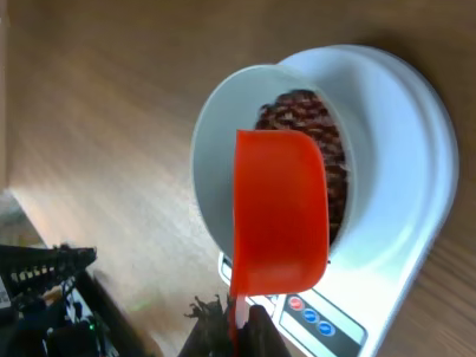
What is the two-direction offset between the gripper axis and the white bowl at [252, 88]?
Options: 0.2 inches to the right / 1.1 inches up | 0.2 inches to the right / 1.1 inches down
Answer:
0.2 inches to the right / 1.1 inches up
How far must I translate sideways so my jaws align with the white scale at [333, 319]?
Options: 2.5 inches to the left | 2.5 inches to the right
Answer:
2.5 inches to the right
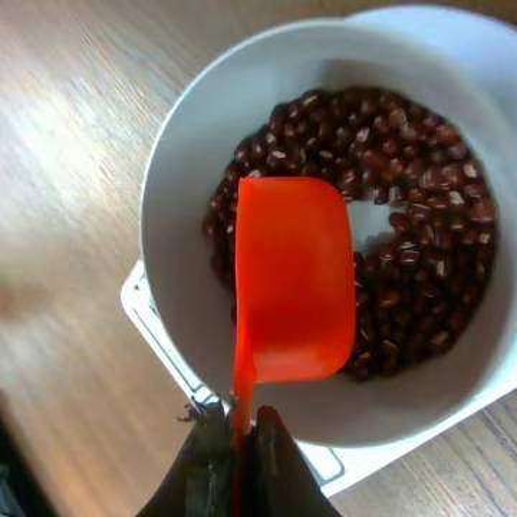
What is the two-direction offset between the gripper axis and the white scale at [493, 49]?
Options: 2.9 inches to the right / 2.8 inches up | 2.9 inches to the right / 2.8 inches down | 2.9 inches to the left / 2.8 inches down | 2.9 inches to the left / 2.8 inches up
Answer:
2.9 inches to the right / 2.8 inches up
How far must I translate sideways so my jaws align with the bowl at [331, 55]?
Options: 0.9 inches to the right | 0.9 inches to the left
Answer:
0.9 inches to the right
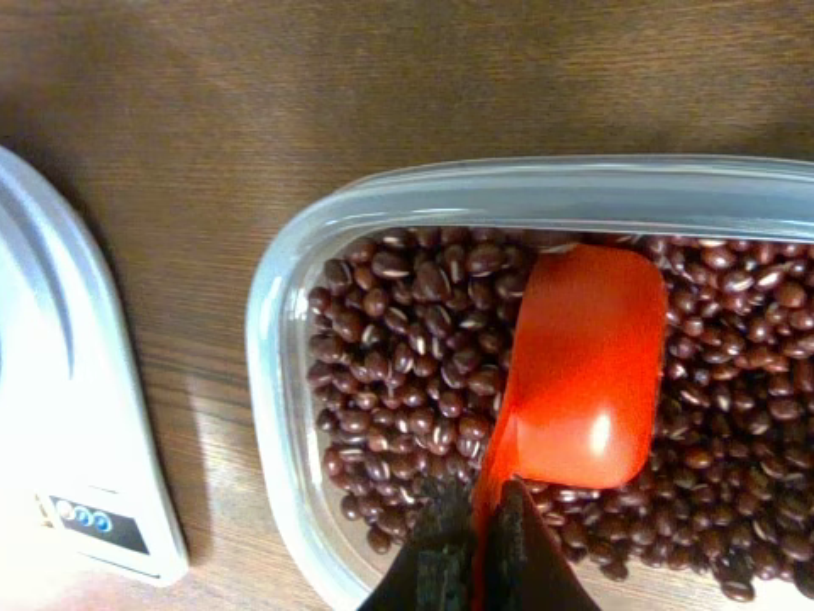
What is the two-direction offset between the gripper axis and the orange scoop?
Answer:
0.7 inches to the right / 0.4 inches up
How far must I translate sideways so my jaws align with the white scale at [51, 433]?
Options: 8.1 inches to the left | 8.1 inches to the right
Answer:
8.1 inches to the left
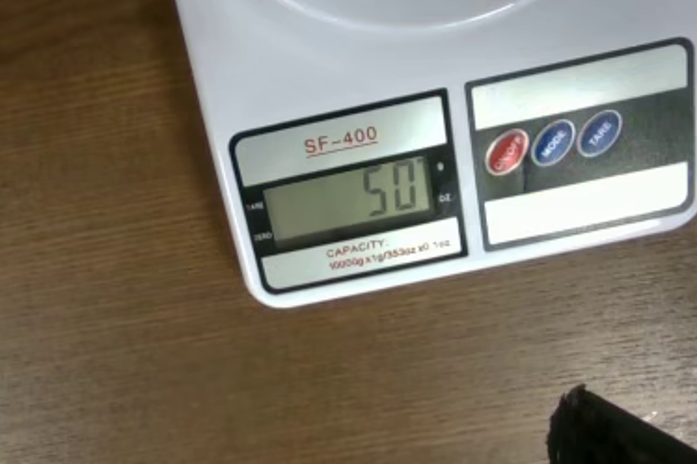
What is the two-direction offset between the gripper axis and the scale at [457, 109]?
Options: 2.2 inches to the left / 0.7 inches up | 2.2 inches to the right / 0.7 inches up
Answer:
2.2 inches to the right / 0.7 inches up
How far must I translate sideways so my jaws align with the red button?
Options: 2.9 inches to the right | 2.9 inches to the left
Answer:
2.9 inches to the right
